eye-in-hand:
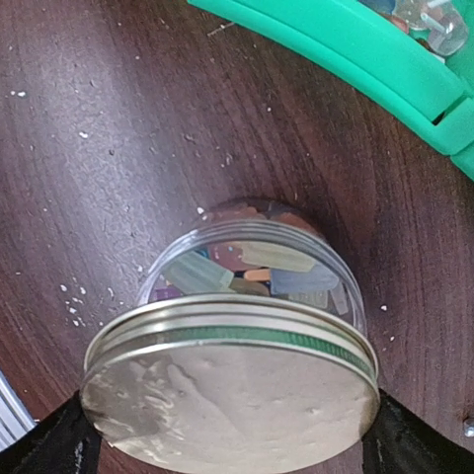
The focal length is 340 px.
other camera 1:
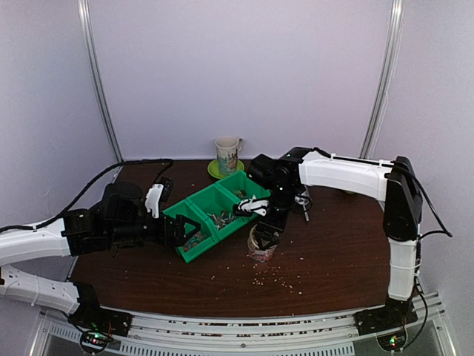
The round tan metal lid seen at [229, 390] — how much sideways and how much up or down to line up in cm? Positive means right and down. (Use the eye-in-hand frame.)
[+0.0, -2.8]
